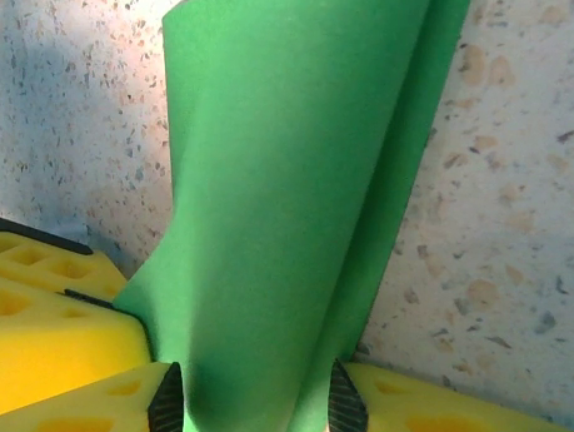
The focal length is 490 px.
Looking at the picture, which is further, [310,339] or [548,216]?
[310,339]

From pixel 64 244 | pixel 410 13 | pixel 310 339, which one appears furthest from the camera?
pixel 64 244

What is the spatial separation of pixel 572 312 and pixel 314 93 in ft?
0.155

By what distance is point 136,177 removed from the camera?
131mm

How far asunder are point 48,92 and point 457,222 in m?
0.139

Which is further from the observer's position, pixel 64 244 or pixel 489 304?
pixel 64 244

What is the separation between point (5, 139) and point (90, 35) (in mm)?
80

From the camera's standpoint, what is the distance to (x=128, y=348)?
0.329ft

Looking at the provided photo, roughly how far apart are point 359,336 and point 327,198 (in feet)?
0.093

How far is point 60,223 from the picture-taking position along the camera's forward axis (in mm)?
166

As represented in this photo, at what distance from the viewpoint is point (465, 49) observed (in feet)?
0.237

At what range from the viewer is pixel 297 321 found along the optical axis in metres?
0.088

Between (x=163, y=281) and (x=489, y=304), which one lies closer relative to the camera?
(x=489, y=304)

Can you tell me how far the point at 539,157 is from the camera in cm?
6.9

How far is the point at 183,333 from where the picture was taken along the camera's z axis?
9.8 centimetres

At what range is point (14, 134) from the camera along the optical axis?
180mm

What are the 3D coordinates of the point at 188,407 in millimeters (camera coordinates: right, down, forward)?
(-21, 40, 102)

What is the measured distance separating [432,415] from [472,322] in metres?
0.016

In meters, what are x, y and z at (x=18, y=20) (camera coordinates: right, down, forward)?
(-0.094, -0.069, 0.163)

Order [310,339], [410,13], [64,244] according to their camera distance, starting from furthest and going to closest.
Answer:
[64,244]
[310,339]
[410,13]

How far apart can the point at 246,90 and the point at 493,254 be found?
4.6cm

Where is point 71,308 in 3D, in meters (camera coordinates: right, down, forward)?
(-0.046, 0.020, 0.101)

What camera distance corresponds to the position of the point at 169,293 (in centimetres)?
9.9
